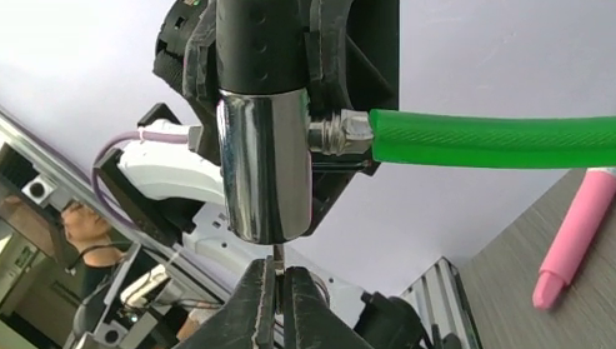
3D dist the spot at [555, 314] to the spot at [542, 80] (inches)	14.5
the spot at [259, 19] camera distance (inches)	4.4
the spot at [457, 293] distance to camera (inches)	30.0
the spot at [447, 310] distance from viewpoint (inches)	28.7
